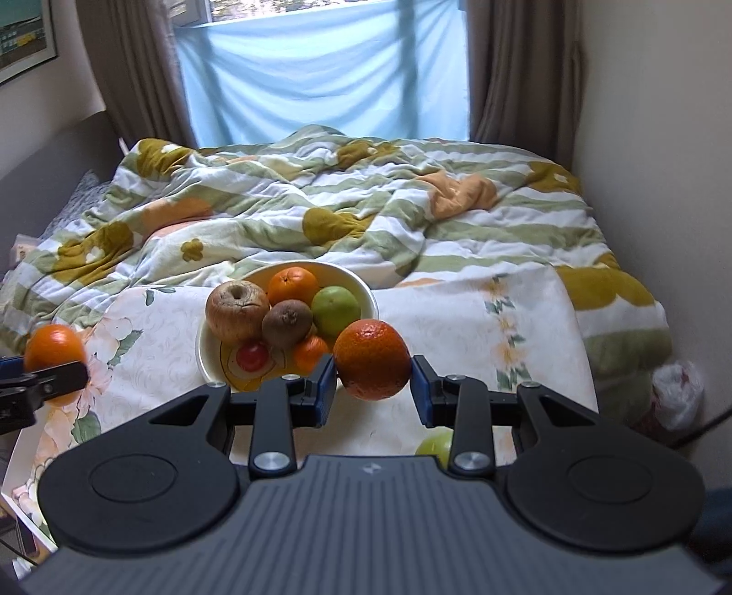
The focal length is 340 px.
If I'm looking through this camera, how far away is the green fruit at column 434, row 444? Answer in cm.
approx. 22.7 cm
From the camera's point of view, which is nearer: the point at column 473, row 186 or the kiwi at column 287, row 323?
the kiwi at column 287, row 323
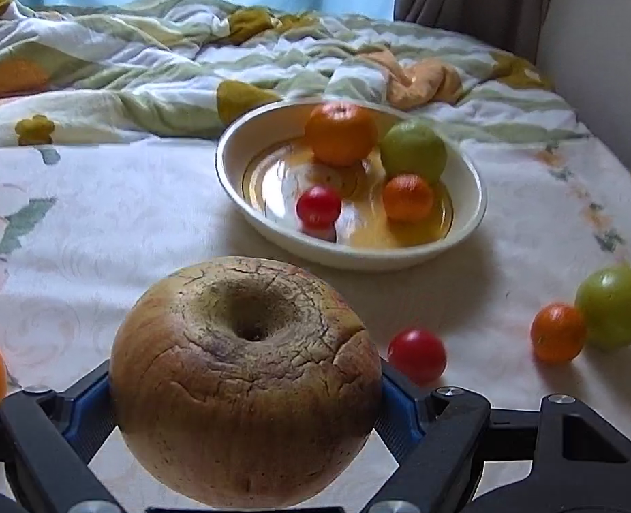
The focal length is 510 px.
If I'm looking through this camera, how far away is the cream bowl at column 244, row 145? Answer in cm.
approx. 38.2 cm
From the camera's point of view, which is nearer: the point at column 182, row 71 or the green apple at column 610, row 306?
the green apple at column 610, row 306
